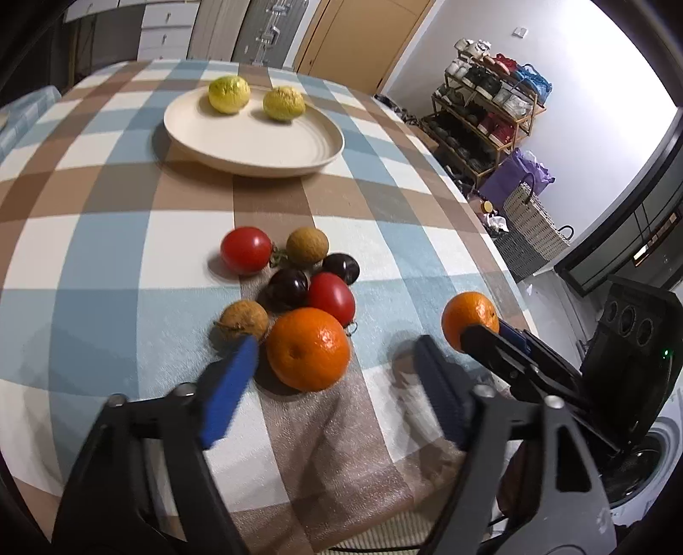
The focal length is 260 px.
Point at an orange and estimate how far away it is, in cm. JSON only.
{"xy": [307, 343], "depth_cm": 11.3}
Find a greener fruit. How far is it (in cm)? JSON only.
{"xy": [229, 93], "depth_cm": 22.8}
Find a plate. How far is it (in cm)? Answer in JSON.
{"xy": [245, 143], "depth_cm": 23.6}
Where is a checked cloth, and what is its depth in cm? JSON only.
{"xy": [115, 284], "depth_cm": 11.8}
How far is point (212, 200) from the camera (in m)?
0.184
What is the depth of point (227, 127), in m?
0.242
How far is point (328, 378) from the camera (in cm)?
11.4
